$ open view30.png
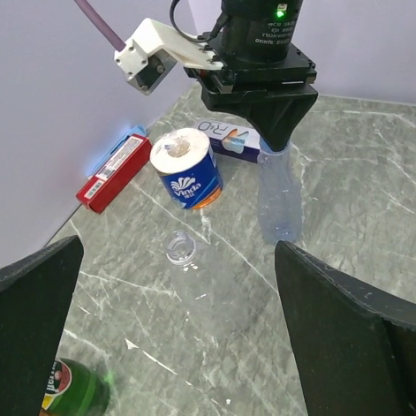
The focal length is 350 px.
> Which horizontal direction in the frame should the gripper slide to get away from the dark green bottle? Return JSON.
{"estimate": "right"}
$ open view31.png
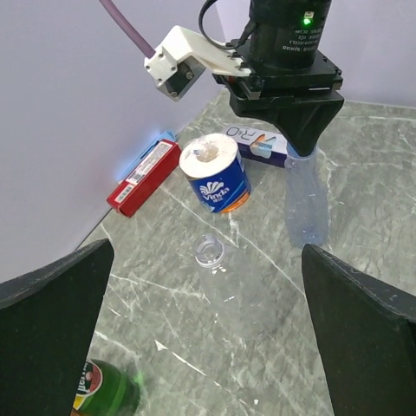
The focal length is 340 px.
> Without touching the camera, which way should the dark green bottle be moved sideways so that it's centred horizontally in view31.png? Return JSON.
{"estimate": "right"}
